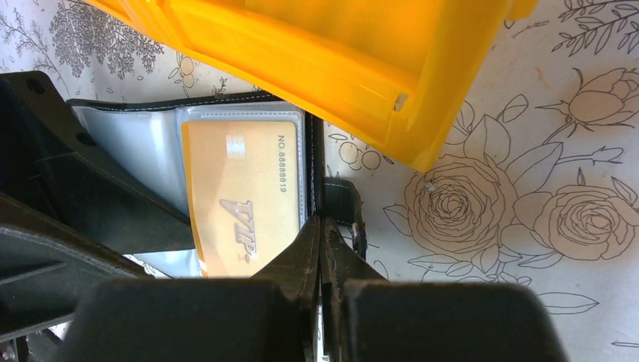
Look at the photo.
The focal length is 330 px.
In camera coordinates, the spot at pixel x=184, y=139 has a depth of 15.3 cm.
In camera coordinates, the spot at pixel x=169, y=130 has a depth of 17.0 cm.
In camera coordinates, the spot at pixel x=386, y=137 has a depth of 9.8 cm.
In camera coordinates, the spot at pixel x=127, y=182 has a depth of 16.1 cm.
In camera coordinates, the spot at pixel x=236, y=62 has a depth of 11.9 cm.
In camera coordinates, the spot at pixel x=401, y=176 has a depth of 13.5 cm.
